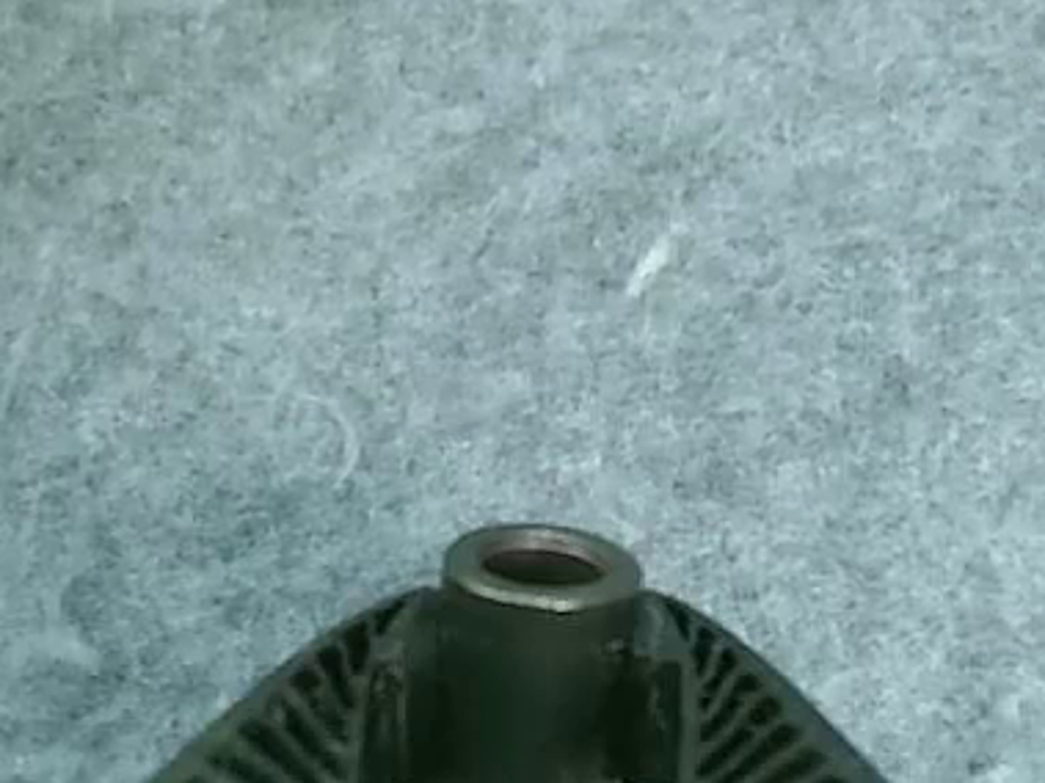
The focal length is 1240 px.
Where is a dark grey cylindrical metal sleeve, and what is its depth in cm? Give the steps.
Location: (533, 610)
Edges: (436, 721), (608, 744)
Size in the image = √((608 − 436)² + (744 − 721)²) = 174 px
Physical size ≈ 1.6 cm
Depth = focal length × physical size ÷ size in the image = 1240 × 1.6 ÷ 174 = 11.4 cm
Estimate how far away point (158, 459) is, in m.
0.197
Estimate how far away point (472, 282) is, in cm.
19.4
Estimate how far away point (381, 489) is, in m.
0.191
